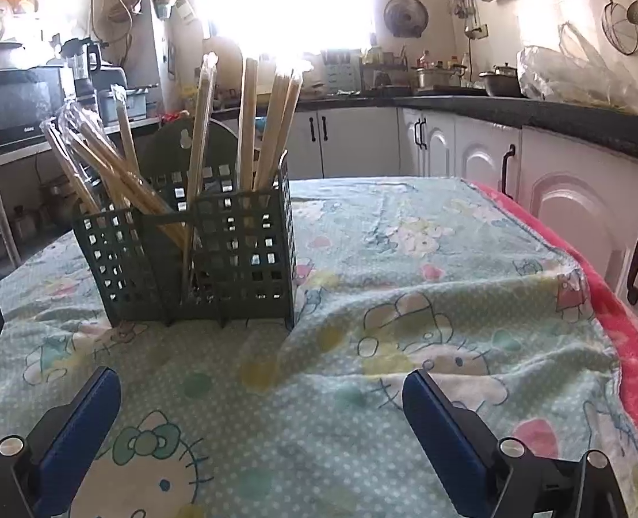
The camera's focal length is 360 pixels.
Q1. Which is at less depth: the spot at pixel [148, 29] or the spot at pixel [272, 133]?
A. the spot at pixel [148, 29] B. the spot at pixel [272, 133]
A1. B.

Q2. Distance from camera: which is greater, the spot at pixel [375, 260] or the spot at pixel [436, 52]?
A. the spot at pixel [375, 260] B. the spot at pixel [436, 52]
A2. B.

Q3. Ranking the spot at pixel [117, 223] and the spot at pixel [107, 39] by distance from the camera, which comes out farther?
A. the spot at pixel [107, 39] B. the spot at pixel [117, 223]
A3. A.

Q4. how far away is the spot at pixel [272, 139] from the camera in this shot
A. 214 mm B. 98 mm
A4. A.

